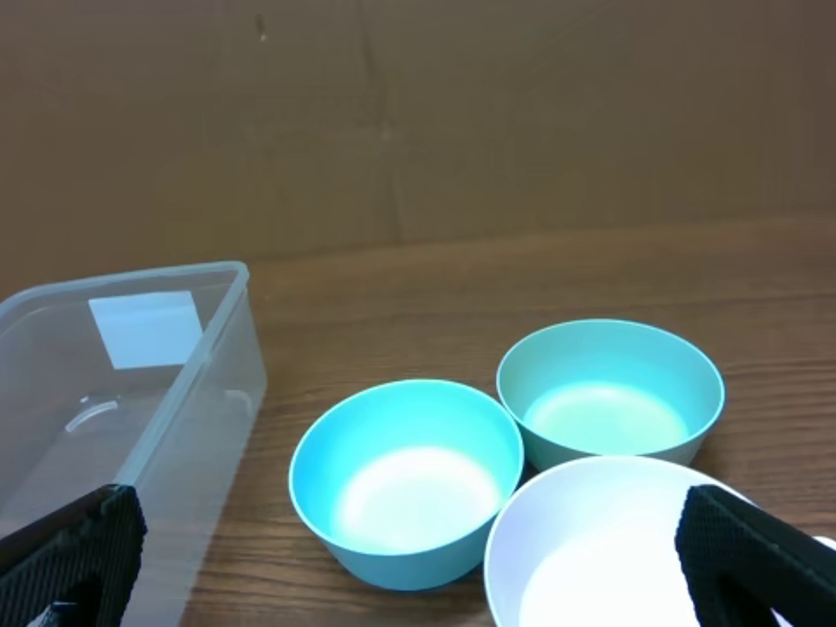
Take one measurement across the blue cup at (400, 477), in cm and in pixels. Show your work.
Physical size ~ 11.8 cm
Edges: (356, 575), (445, 382)
Apparent size = sqrt((445 - 356)**2 + (575 - 382)**2) = 213 px
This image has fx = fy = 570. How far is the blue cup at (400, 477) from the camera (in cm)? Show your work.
Depth = focal length * physical size / apparent size = 570 * 11.8 / 213 = 31.6 cm
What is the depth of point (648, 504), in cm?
26.2
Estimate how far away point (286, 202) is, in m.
0.627
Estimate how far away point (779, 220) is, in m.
0.552
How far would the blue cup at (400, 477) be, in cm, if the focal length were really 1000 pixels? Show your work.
Depth = focal length * physical size / apparent size = 1000 * 11.8 / 213 = 55.4 cm
